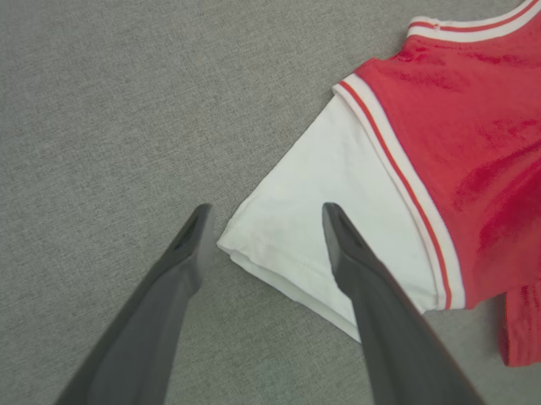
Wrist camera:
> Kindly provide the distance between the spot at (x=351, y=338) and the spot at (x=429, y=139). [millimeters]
Looks like 136 millimeters.
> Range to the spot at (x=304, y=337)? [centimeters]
The spot at (x=304, y=337) sits about 16.9 centimeters away.
